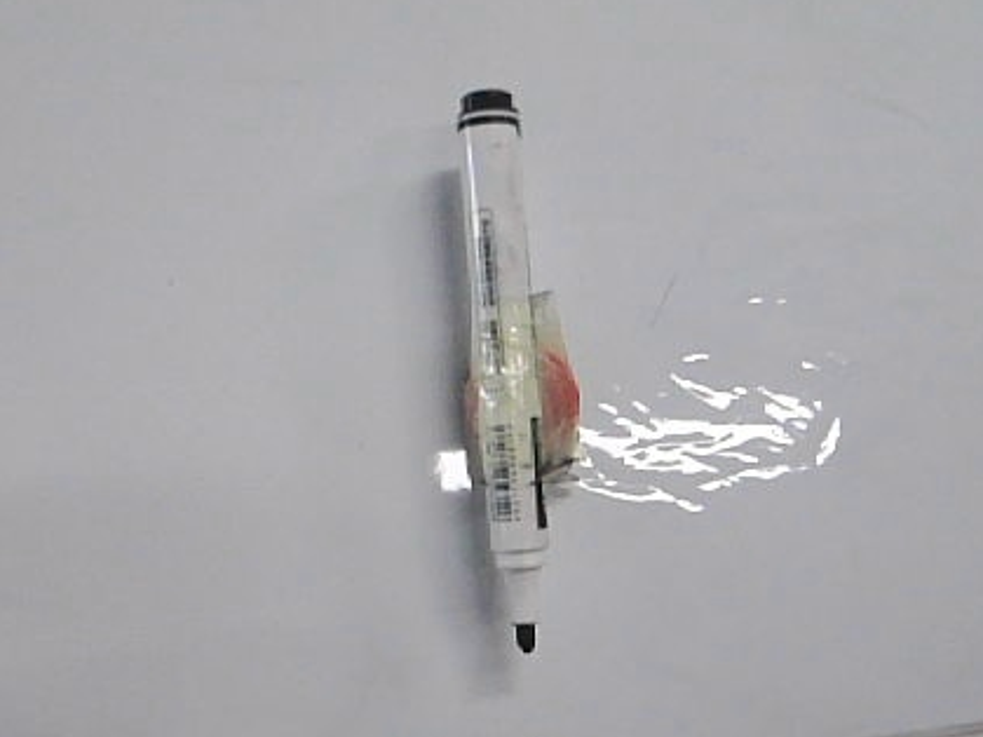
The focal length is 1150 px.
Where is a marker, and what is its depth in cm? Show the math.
Position in the image: (503, 350)
Edges: (483, 90), (526, 651)
Size in pixels = √((526 − 483)² + (651 − 90)²) = 563 px
True size ≈ 13.6 cm
Depth = focal length × true size / size in pixels = 1150 × 13.6 / 563 = 27.8 cm
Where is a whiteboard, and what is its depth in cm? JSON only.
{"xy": [113, 566], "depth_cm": 29.1}
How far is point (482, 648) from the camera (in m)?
0.302
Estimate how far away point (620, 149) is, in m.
0.304
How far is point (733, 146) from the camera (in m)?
0.308
